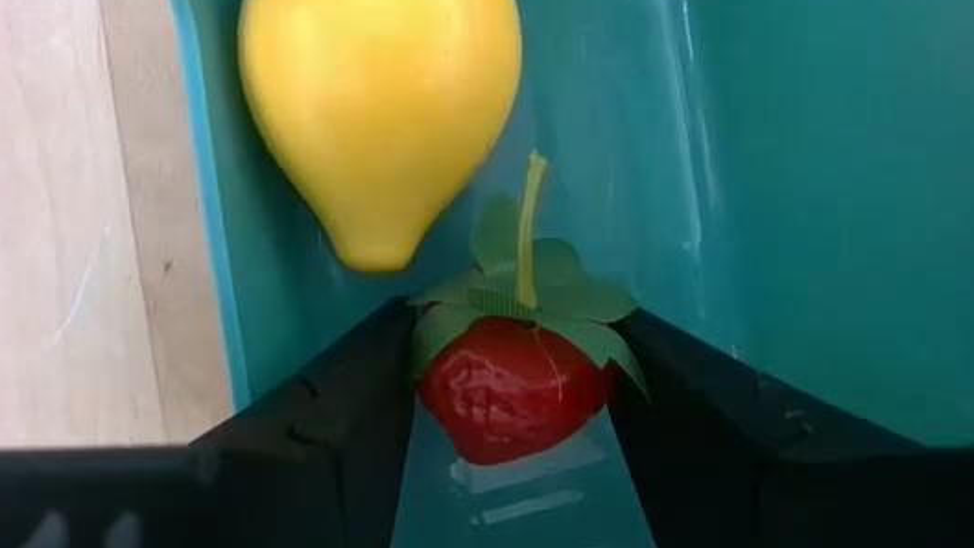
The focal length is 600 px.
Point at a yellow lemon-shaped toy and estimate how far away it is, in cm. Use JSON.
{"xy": [377, 13], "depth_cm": 8.2}
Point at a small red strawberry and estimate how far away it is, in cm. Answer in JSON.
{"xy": [517, 351], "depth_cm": 8.7}
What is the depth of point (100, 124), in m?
0.110
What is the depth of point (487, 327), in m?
0.091
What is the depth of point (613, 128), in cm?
12.0
